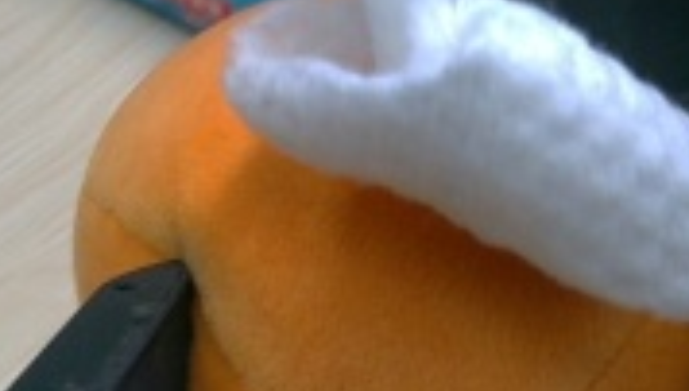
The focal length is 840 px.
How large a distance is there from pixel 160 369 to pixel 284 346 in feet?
0.04

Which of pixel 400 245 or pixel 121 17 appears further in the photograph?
pixel 121 17

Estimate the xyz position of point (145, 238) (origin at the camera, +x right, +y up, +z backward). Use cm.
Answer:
(-2.2, -0.5, -9.6)

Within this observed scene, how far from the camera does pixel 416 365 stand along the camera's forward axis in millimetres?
79

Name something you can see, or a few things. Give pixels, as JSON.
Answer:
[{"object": "white wipe", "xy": [574, 145]}]

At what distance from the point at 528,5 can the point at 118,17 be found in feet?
1.11

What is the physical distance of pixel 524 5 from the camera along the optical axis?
2.51 inches

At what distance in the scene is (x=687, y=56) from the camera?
0.07 meters

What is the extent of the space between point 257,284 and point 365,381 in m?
0.01

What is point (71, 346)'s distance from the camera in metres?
0.08

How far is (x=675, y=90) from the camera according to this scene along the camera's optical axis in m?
0.08

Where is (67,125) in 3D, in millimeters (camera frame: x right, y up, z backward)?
(-100, 25, -315)

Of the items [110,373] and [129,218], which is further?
[129,218]

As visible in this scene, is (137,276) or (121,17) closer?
(137,276)

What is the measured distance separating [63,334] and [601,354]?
5.1 cm

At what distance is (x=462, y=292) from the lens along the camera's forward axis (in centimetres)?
8.0

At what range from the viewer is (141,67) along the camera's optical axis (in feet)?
1.13

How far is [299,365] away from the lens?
81 millimetres
